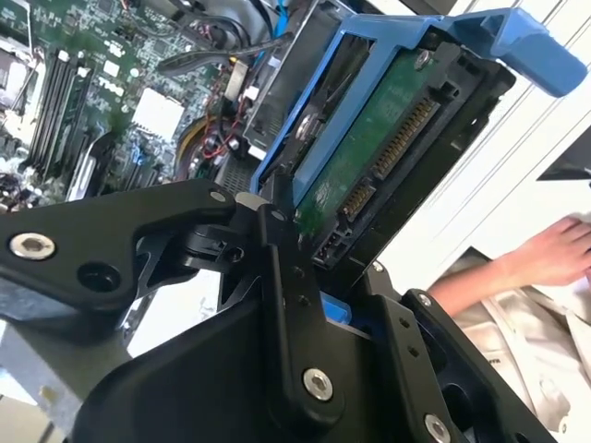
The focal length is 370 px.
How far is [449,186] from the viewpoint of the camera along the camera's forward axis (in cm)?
47.1

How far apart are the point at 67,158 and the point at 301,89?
0.304 metres

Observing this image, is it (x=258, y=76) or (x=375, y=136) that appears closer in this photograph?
(x=375, y=136)

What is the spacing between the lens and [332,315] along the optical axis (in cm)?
11.8

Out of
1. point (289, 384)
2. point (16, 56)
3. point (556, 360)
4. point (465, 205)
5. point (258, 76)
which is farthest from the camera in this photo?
point (556, 360)

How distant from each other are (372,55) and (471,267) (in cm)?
63.1

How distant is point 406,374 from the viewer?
0.258 ft

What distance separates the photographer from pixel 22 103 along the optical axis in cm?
39.5

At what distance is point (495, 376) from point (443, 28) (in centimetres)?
9.7

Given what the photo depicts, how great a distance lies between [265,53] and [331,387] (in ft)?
0.986

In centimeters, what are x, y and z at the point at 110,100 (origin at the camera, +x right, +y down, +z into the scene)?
(-20.1, -13.1, 39.6)

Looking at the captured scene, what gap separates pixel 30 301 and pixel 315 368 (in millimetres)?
51

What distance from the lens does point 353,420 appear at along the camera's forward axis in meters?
0.070

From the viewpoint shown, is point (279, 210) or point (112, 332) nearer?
point (112, 332)

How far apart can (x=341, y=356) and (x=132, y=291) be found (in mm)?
47

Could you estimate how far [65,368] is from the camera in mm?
60

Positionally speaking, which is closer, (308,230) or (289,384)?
(289,384)

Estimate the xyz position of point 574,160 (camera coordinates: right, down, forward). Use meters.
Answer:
(0.390, -0.083, 0.503)

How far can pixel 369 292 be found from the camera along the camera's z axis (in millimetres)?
114

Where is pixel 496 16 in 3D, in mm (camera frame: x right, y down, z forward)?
(48, -48, 86)

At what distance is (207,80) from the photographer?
38.8cm

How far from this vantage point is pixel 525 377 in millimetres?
634

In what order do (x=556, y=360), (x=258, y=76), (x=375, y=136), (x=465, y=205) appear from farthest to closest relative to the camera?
(x=556, y=360) → (x=465, y=205) → (x=258, y=76) → (x=375, y=136)
